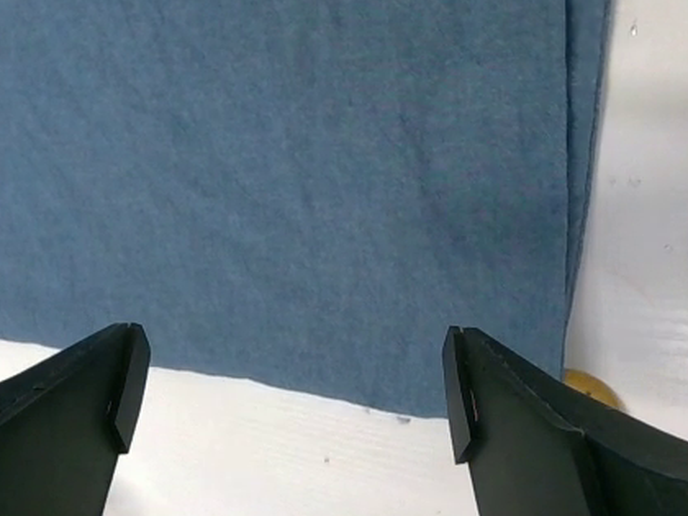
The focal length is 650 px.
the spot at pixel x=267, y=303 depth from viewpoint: 27 centimeters
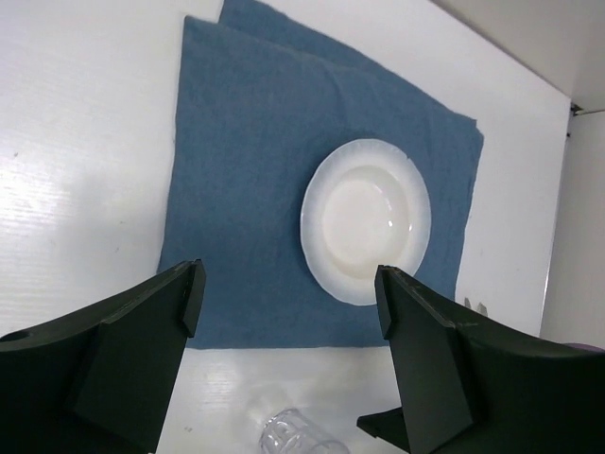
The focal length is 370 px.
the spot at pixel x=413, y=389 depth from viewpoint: 11 centimeters
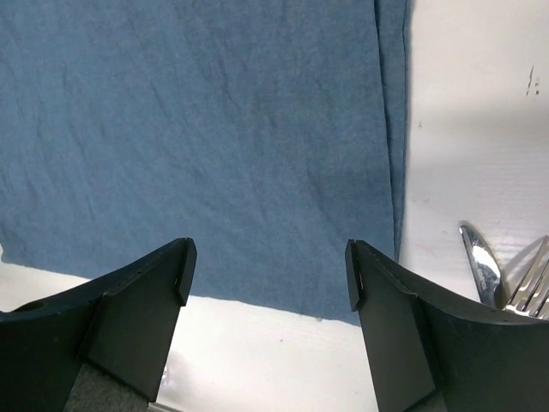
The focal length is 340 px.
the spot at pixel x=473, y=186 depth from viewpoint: 20 centimeters
